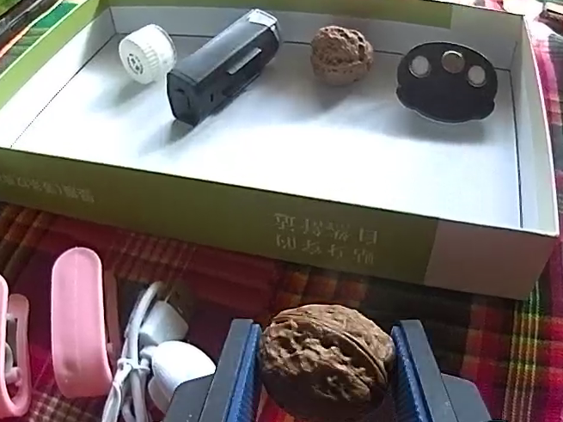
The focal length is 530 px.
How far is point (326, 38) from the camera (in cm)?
23.8
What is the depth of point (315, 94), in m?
0.251
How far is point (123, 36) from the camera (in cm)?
29.9
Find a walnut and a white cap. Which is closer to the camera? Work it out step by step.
Walnut: pixel (326, 361), depth: about 10.3 cm
White cap: pixel (149, 54), depth: about 24.5 cm
Depths: 10.3 < 24.5
Closer to the camera: walnut
